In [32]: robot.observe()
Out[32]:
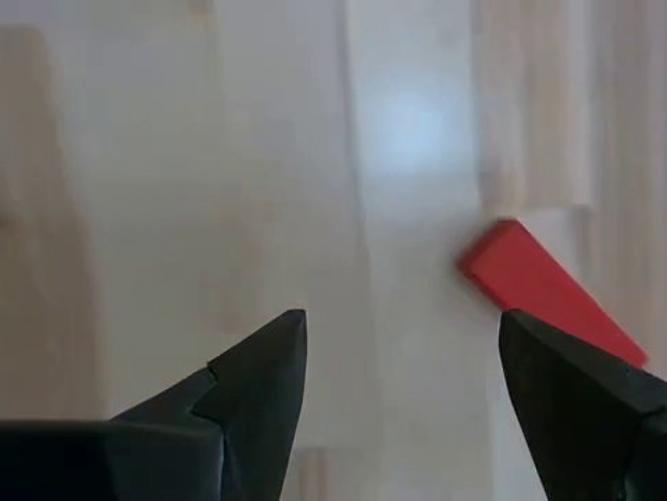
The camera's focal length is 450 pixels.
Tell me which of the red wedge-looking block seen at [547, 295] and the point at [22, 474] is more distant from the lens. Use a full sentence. Checking the red wedge-looking block seen at [547, 295] against the point at [22, 474], the farther from the camera turns out to be the red wedge-looking block seen at [547, 295].
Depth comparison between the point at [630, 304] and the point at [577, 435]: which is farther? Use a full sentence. As for the point at [630, 304] and the point at [577, 435], the farther away is the point at [630, 304].
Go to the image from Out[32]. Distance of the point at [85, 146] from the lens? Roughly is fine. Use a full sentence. From the lens, the point at [85, 146] is about 6 inches away.
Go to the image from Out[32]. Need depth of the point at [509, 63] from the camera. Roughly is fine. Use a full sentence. Looking through the camera, the point at [509, 63] is about 6 inches away.
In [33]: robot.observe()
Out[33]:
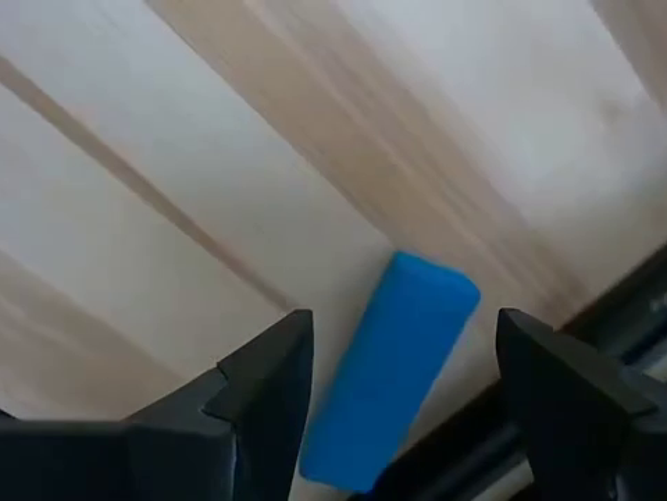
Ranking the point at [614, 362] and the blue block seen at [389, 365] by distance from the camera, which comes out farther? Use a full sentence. Checking the point at [614, 362] against the blue block seen at [389, 365], the farther from the camera turns out to be the blue block seen at [389, 365].
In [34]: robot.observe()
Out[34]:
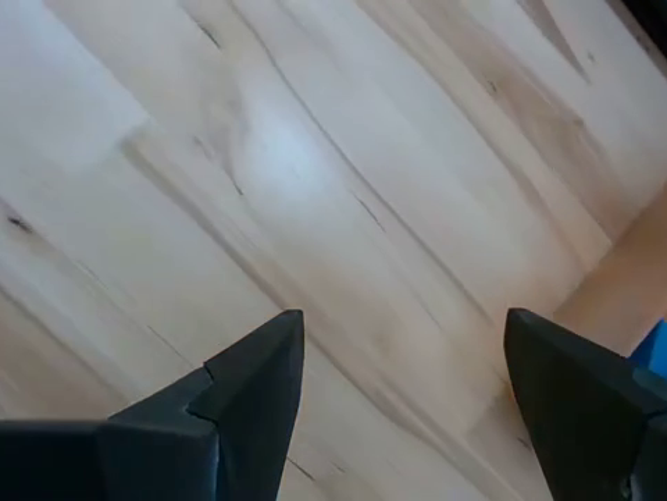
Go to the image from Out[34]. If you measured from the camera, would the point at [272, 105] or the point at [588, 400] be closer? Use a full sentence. When the point at [272, 105] and the point at [588, 400] are compared by distance to the camera, the closer is the point at [588, 400].
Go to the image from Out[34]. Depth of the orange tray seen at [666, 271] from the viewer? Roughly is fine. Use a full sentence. Relative to the camera, the orange tray seen at [666, 271] sits at a depth of 7 inches.
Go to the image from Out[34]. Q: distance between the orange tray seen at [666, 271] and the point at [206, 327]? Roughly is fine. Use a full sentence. A string stretched from the orange tray seen at [666, 271] to the point at [206, 327] would measure 8 inches.
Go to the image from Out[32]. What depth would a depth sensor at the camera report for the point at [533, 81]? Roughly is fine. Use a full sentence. The camera is separated from the point at [533, 81] by 6 inches.
